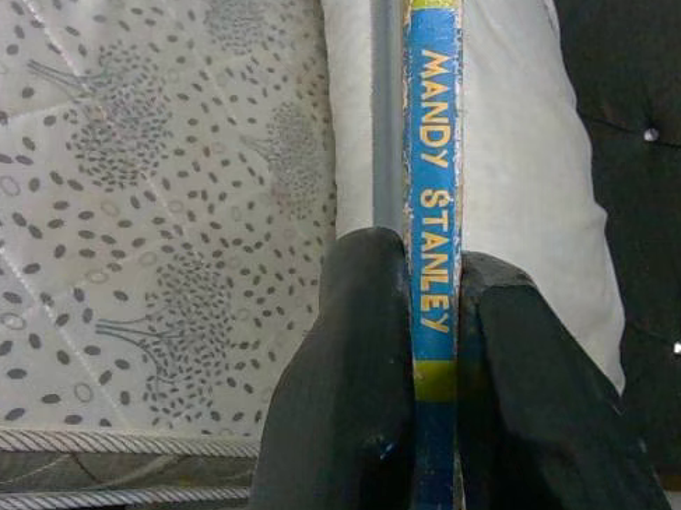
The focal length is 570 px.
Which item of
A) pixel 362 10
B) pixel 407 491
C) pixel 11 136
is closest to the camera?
pixel 407 491

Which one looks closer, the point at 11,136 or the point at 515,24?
the point at 11,136

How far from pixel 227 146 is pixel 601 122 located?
21.25 inches

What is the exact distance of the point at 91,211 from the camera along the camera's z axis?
1.135 feet

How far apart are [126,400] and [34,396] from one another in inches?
1.87

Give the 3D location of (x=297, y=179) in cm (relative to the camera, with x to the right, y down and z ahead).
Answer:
(-3.5, -6.2, 46.7)

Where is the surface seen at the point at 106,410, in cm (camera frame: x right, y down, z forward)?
(-12.9, 8.6, 33.0)

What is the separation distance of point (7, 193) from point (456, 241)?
309 mm

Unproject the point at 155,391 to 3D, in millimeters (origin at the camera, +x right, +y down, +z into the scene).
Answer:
(-108, 81, 350)

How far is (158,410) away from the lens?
0.349 m

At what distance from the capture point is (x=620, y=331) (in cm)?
51.1

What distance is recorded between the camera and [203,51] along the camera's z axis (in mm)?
432

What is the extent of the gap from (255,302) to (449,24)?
34.3 centimetres

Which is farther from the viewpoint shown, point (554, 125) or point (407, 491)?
point (554, 125)

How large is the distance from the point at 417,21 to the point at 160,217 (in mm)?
317

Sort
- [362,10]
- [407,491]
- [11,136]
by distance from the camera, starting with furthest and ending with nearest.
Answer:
[362,10] → [11,136] → [407,491]

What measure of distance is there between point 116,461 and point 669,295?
0.599 meters

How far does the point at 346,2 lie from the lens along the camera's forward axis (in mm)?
466

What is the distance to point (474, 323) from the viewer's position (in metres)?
0.074

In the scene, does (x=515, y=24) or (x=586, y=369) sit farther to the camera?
(x=515, y=24)

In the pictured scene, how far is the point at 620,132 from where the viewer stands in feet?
2.336

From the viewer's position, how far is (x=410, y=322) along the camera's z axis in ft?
0.253

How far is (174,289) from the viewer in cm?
36.9
